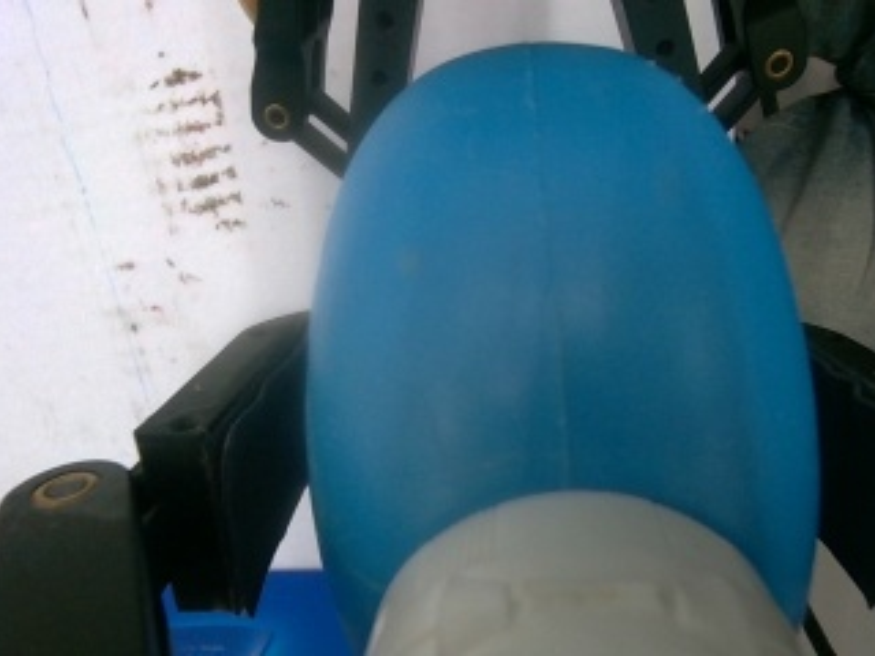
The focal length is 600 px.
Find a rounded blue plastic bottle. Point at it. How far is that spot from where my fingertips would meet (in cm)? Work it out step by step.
Where the fingertips would meet: pixel (529, 368), depth ~ 11.4 cm
Rounded blue plastic bottle: pixel (556, 343), depth ~ 6.6 cm
Forward = object depth - fingertip depth = 6.6 - 11.4 = -4.8 cm
Right of the fingertips ~ -0.1 cm
Down from the fingertips ~ -0.6 cm
Straight-line distance = sqrt(forward**2 + right**2 + down**2) = sqrt((-4.8)**2 + (-0.1)**2 + (-0.6)**2) = 4.8 cm
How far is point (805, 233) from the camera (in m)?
0.372
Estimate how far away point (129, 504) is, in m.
0.064
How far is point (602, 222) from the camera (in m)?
0.068
